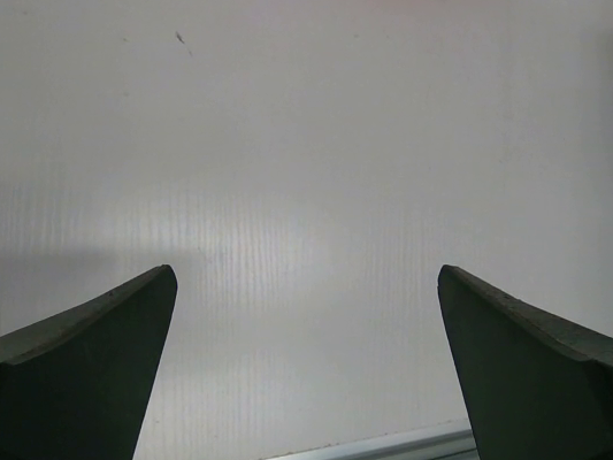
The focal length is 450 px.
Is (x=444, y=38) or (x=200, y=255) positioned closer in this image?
(x=200, y=255)

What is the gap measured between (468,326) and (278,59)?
24.3 centimetres

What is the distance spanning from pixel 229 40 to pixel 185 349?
20.0 cm

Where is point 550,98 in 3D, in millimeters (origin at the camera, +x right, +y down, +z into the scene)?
(235, -127, 431)

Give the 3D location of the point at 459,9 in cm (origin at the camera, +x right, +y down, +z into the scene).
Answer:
(13.0, -18.9, 38.0)

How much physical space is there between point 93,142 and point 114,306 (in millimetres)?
182

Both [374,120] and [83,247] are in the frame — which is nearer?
[83,247]

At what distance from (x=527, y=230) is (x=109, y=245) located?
35.7 cm

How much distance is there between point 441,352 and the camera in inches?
14.50

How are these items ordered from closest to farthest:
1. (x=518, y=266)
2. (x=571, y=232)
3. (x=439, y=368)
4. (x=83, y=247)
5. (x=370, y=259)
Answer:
(x=83, y=247), (x=370, y=259), (x=439, y=368), (x=518, y=266), (x=571, y=232)

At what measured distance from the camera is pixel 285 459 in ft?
1.00

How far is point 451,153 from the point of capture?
1.231ft

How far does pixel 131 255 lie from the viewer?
0.26 metres

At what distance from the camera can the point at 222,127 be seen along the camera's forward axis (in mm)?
288

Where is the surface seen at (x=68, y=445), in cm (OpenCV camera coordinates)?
(-4.6, 4.2, 8.5)

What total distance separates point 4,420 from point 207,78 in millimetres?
252

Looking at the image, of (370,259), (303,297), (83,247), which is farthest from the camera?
(370,259)

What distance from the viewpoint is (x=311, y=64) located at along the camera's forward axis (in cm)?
31.8

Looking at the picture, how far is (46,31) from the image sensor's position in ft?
0.80

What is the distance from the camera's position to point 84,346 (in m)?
0.09

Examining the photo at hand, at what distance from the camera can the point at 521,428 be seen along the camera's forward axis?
0.09m

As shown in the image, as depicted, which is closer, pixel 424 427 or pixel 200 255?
pixel 200 255

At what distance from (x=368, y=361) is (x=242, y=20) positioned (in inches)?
10.17
